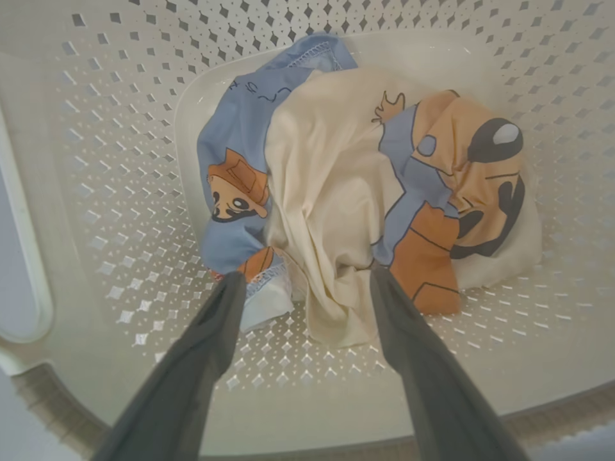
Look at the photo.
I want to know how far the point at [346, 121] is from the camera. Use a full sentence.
The point at [346, 121] has a depth from the camera of 19.1 cm.
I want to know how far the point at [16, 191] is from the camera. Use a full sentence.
The point at [16, 191] has a depth from the camera of 12.0 cm.
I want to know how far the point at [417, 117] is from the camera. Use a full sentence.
The point at [417, 117] has a depth from the camera of 20.1 cm.
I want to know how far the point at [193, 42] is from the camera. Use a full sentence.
The point at [193, 42] has a depth from the camera of 18.5 cm.
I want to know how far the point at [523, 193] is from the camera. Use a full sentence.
The point at [523, 193] has a depth from the camera of 18.8 cm.
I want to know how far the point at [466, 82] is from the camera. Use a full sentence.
The point at [466, 82] has a depth from the camera of 21.7 cm.
